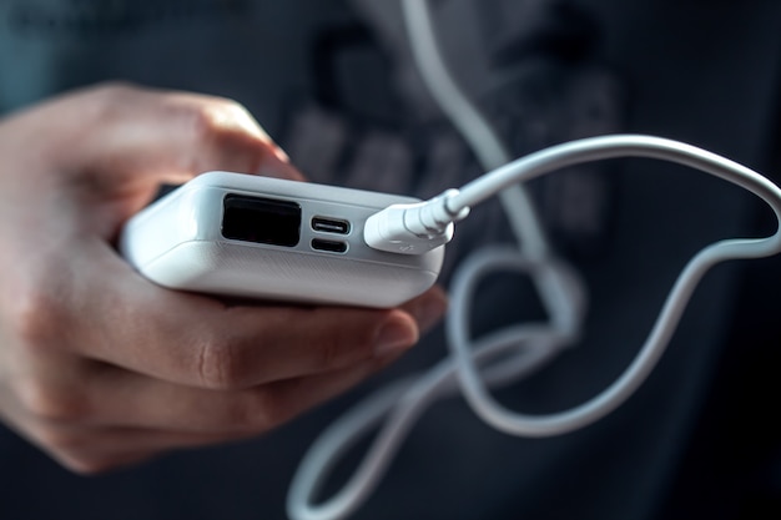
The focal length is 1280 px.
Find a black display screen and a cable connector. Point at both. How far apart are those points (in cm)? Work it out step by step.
Black display screen: pixel (261, 220), depth ≈ 33.1 cm
Cable connector: pixel (413, 226), depth ≈ 32.6 cm
Offset in the image plane ≈ 3.9 cm
Depth offset = 33.1 - 32.6 = 0.5 cm
Straight-line distance = sqrt(offset in the image plane^2 + depth offset^2) = sqrt(3.9^2 + 0.5^2) = 3.9 cm
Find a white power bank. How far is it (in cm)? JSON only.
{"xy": [275, 242], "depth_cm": 33.3}
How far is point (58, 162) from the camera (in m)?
0.433
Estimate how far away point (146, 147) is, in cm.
41.3
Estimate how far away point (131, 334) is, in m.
0.382
